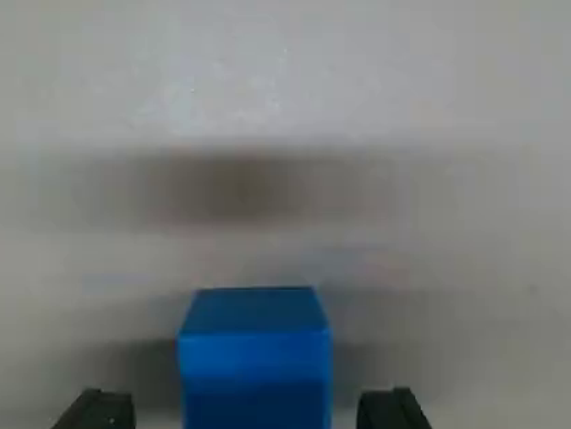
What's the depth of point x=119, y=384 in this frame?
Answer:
It's roughly 210 mm from the lens.
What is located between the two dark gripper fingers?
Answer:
A blue block
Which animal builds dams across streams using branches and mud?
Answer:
A beaver
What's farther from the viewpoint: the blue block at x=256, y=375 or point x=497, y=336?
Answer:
Looks like point x=497, y=336.
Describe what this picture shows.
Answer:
A blue block sits between two black gripper fingers, in front of a blurry pale grey surface with darker smudges.
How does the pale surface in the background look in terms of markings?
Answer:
It has blurry, dark horizontal smears across it.
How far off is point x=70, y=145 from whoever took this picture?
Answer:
Point x=70, y=145 sits about 196 mm away.
